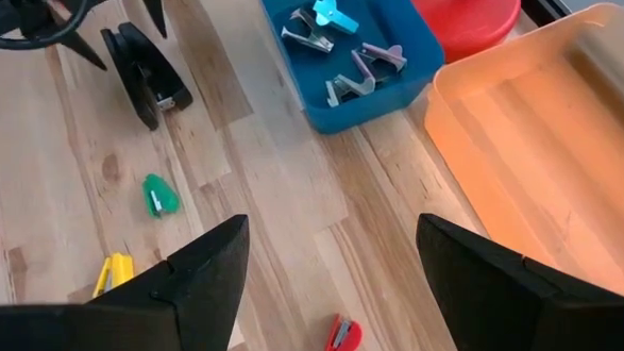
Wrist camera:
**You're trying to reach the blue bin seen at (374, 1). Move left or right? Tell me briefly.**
Right, judging by the image.

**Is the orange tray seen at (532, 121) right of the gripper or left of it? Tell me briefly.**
Going by the photo, right.

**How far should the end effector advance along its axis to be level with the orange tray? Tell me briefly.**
23.3 centimetres forward.

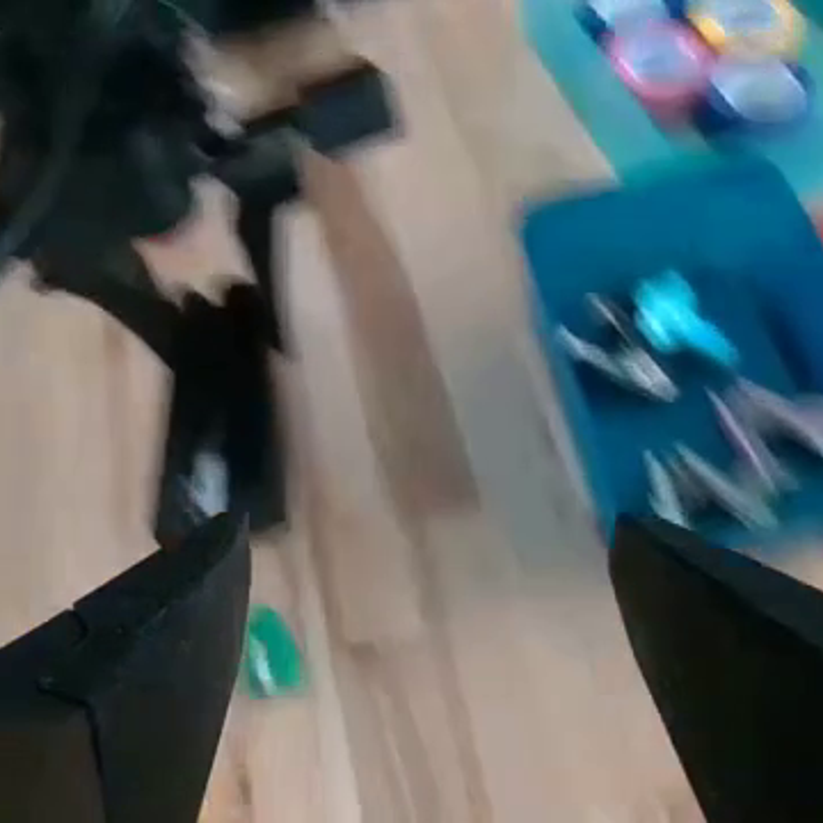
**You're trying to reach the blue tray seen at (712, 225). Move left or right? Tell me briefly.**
Right, judging by the image.

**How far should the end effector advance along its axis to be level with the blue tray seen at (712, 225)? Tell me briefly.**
30.7 centimetres forward.

